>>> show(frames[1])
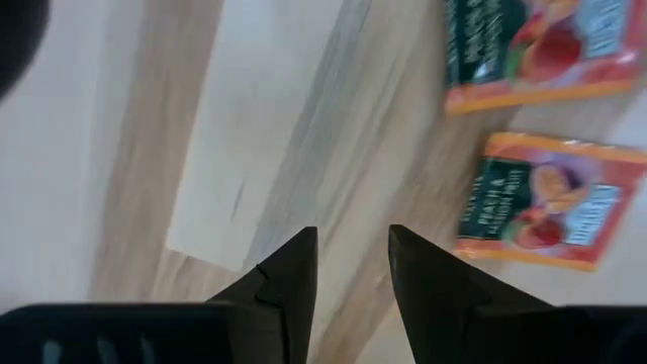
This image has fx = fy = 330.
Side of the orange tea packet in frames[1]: right.
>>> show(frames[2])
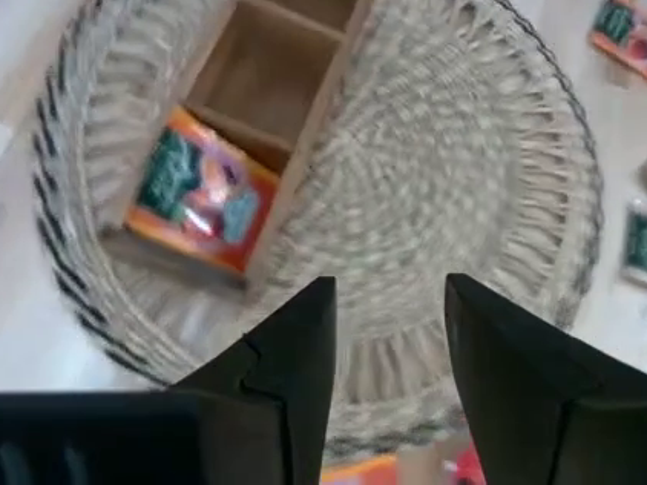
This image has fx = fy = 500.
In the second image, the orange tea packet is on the left.
